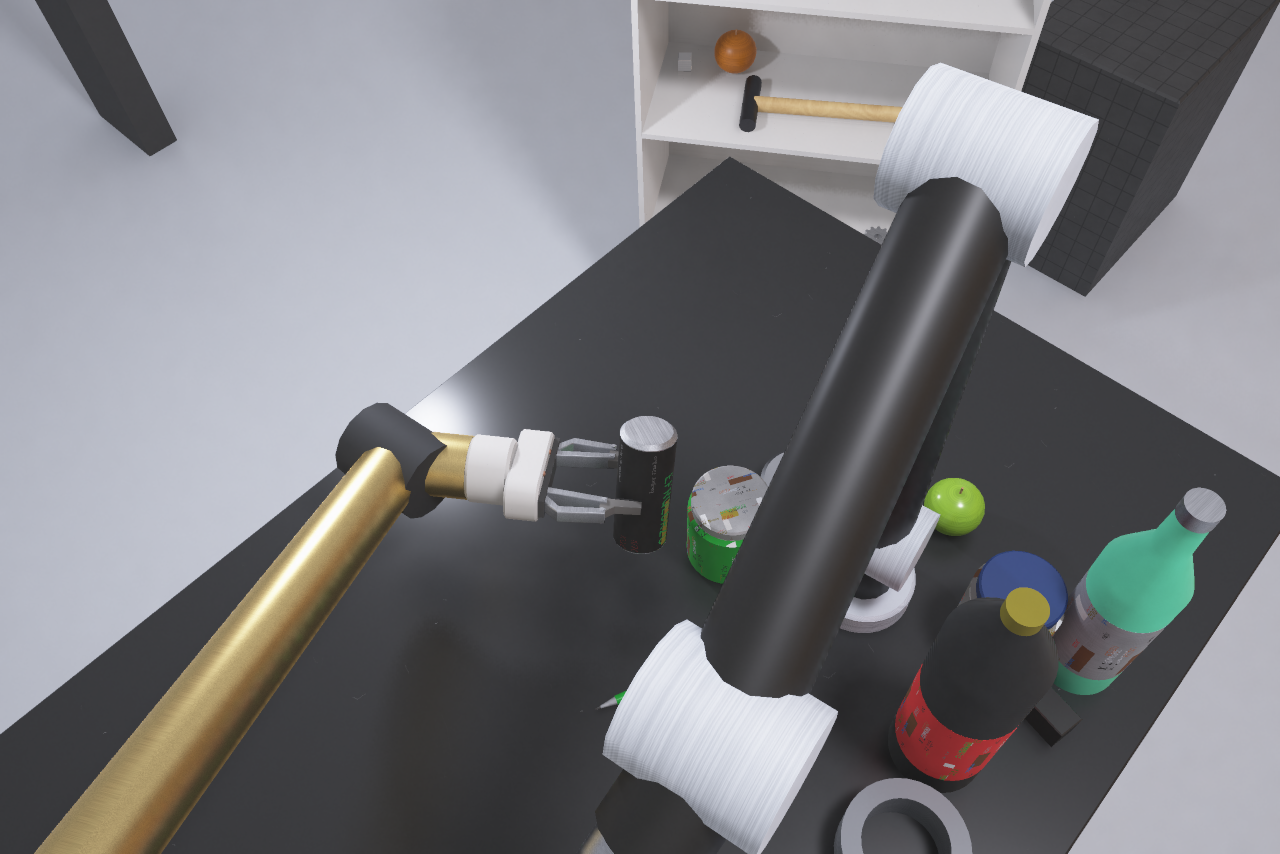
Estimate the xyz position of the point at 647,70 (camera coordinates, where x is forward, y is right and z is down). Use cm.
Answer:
(163.9, 1.2, -56.4)

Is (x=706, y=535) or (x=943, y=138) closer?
(x=943, y=138)

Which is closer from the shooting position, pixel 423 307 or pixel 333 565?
pixel 333 565

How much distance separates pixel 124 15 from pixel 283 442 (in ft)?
5.054

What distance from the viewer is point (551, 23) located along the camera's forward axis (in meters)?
2.688

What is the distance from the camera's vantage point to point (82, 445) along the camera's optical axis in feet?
6.490

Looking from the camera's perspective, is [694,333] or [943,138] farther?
[694,333]

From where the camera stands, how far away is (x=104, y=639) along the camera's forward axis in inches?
68.98

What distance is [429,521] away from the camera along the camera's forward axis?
113.0cm

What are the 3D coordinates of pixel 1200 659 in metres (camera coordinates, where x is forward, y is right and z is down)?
(1.680, 0.909, 0.377)

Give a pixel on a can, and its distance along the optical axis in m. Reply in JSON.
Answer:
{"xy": [645, 482], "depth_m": 0.952}

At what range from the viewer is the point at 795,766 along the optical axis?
473 millimetres

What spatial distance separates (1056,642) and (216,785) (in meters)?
0.801

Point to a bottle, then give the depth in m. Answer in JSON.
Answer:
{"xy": [974, 689], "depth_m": 0.764}

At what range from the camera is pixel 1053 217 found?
0.568 meters

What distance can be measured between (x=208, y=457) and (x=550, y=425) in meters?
1.041

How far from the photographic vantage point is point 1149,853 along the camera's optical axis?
1.517m

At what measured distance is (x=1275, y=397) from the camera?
6.448ft

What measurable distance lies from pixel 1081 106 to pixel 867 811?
1436 millimetres
